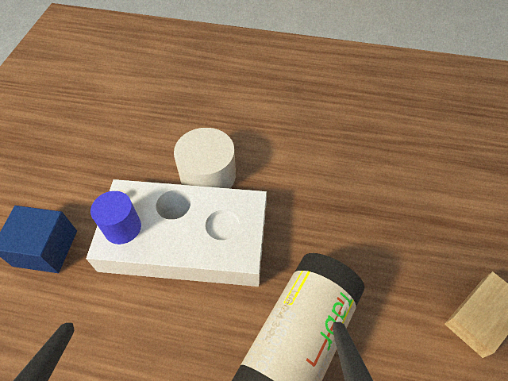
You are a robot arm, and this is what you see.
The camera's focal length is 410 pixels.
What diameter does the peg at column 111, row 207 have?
2.8cm.
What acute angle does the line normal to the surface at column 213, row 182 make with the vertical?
90 degrees.
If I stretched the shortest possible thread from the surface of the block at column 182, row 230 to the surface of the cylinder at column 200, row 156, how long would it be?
0.4cm.
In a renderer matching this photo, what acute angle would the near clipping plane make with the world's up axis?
57 degrees.
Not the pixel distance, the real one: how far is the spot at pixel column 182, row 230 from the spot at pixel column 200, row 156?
6.4cm.
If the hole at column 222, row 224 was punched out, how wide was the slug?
2.6cm.
